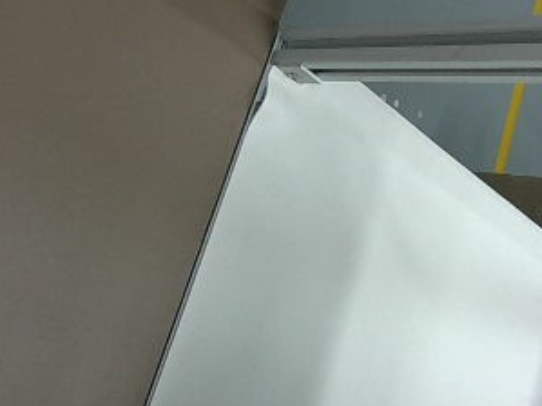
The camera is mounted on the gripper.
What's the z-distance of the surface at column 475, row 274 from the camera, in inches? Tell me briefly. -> The camera is separated from the surface at column 475, row 274 by 33.9in.
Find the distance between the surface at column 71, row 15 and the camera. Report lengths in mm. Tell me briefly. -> The camera sees the surface at column 71, row 15 at a depth of 493mm.
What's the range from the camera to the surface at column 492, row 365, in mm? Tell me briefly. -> From where the picture was taken, the surface at column 492, row 365 is about 892mm away.
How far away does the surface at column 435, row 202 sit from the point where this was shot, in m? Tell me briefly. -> The surface at column 435, row 202 is at a depth of 0.804m.
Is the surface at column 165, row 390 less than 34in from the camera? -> yes
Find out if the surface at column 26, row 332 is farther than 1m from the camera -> no
